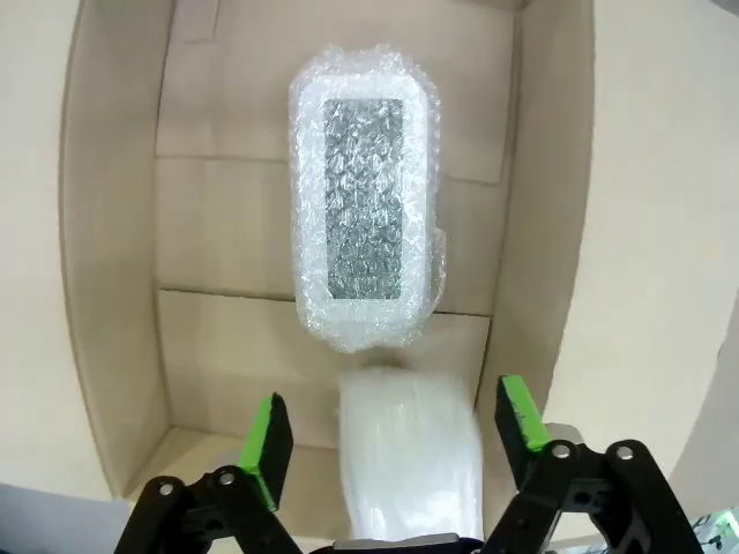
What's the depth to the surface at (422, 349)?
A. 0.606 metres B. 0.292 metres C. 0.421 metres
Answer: B
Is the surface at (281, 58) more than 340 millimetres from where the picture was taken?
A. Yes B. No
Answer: B
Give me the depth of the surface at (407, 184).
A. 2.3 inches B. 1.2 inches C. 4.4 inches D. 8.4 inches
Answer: D
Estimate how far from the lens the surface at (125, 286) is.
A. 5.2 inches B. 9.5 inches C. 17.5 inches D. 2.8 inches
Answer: B
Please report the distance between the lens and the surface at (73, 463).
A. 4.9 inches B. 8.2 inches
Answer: B
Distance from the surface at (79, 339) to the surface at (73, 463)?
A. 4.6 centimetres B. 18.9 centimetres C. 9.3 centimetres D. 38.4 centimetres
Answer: C
